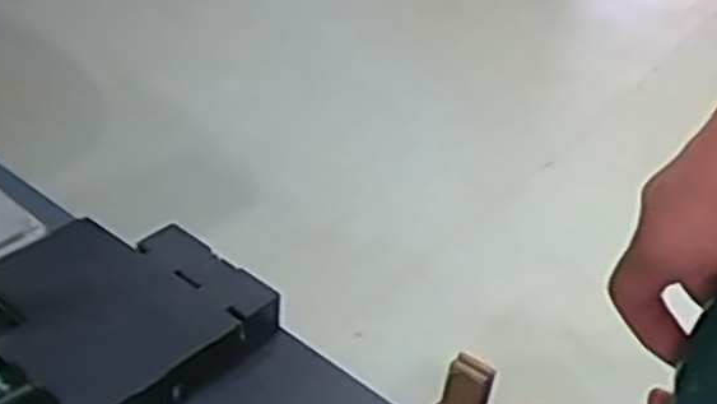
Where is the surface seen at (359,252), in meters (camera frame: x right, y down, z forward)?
(0.002, 0.068, 1.298)

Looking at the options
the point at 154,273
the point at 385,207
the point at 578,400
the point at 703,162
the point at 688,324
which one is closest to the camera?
the point at 703,162

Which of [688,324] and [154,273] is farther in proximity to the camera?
[154,273]

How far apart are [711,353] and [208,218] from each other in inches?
44.76

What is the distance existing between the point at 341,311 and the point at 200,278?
55.8cm

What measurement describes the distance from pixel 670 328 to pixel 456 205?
956 mm

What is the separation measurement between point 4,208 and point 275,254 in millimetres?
586

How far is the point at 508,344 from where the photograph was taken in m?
1.105

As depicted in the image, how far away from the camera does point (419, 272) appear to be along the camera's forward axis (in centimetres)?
126.6

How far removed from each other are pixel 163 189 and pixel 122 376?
893mm

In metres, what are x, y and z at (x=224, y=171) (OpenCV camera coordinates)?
(-0.202, -0.046, 1.483)

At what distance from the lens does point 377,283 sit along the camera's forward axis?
4.037ft

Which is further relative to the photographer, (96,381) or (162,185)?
(162,185)

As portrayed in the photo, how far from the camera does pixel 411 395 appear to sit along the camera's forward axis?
103.2cm

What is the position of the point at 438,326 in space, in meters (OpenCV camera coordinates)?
(0.093, 0.144, 1.128)

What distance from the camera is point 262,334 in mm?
592

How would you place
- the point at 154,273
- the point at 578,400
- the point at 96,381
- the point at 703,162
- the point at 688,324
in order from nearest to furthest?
the point at 703,162 < the point at 688,324 < the point at 96,381 < the point at 154,273 < the point at 578,400

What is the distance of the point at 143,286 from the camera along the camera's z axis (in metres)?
0.584

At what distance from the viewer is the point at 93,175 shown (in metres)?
1.333

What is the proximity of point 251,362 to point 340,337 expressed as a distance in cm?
53.0

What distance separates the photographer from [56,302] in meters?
0.573

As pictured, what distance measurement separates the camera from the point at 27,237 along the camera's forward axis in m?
0.705

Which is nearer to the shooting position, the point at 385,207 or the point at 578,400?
the point at 578,400
